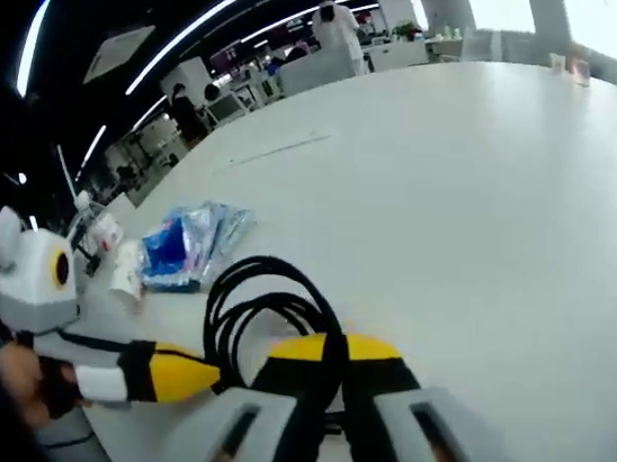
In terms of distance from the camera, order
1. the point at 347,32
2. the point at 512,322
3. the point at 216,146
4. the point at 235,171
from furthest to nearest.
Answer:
1. the point at 347,32
2. the point at 216,146
3. the point at 235,171
4. the point at 512,322

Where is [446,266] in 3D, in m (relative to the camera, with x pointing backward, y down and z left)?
(-0.142, 0.025, -0.095)

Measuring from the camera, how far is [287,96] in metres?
1.184

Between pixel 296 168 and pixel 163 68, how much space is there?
19.975 feet

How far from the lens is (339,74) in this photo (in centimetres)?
101.0

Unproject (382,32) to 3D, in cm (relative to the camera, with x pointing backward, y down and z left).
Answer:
(-347.8, -424.0, -141.3)

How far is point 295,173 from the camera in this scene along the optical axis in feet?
1.070

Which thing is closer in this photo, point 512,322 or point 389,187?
point 512,322

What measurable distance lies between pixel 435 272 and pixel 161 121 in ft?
19.636

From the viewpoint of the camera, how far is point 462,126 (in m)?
0.256

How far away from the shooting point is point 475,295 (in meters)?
0.118

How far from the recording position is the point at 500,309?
0.103 metres

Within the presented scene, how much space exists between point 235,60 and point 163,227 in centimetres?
353.4

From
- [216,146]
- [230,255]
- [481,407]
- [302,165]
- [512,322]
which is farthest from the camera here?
[216,146]

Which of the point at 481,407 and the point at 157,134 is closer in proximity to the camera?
the point at 481,407

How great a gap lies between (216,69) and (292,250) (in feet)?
12.464

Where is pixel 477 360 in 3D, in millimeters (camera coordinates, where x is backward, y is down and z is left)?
(-91, 73, -92)

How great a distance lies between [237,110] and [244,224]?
2.814m

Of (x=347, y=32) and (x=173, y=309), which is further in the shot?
(x=347, y=32)

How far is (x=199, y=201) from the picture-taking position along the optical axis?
0.413 m

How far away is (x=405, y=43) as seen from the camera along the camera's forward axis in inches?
79.90

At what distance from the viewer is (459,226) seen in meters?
0.158

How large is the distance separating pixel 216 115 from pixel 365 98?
2.667m
